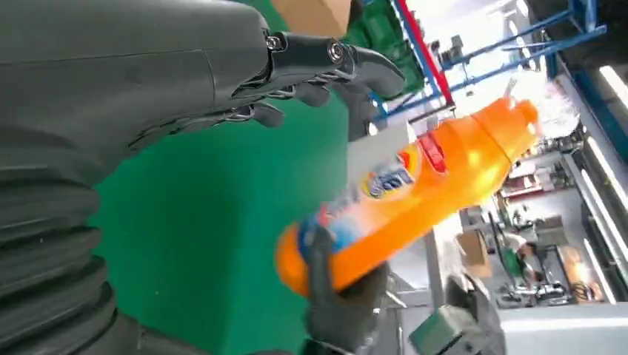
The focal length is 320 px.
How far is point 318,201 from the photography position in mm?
709

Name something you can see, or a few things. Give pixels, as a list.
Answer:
- bottle [415,192]

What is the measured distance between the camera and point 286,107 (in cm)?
70.5

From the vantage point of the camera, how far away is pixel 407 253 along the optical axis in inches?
67.86

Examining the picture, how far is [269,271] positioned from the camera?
529 mm
